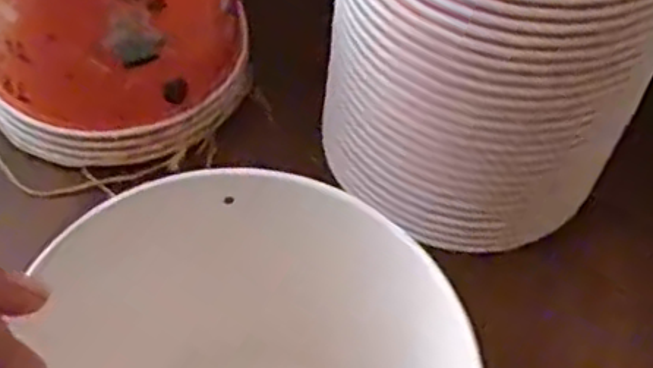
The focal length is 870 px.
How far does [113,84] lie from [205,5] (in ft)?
0.214

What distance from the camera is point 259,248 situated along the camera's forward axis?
360 mm

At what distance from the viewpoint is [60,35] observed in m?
0.438

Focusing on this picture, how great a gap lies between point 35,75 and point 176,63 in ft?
0.247

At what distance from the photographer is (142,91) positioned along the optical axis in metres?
0.467

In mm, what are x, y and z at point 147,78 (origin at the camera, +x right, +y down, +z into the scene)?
(-97, -57, 464)

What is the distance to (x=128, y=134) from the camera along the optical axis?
0.482 m

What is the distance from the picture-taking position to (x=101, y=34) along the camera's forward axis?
43.6 cm

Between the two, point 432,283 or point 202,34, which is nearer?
point 432,283

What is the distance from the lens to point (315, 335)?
37.6cm

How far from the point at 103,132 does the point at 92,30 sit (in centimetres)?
6.7

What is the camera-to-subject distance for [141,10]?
1.437ft

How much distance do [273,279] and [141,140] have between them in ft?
0.513

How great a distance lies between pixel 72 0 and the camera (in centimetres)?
41.9

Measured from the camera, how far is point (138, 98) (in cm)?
46.9

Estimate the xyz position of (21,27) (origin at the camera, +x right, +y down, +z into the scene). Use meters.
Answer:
(-0.157, -0.081, 0.439)

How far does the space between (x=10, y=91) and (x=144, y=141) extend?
78 millimetres

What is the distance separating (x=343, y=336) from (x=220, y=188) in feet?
0.272

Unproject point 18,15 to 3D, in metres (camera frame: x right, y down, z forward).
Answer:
(-0.157, -0.086, 0.434)
